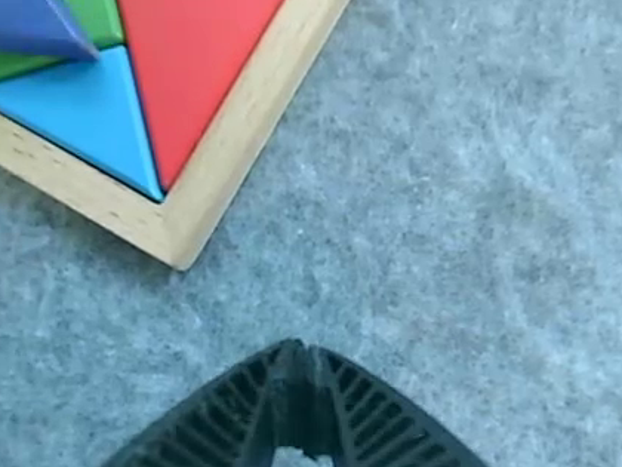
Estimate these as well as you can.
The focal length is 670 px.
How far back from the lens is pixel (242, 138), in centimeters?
13.6 centimeters
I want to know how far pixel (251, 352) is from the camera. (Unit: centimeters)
13.8 centimeters
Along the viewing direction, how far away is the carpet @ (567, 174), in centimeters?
13.5 centimeters
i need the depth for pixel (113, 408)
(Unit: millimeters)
139 millimeters
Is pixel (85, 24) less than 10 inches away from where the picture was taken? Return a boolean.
true
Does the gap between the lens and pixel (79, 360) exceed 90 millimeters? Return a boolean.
true
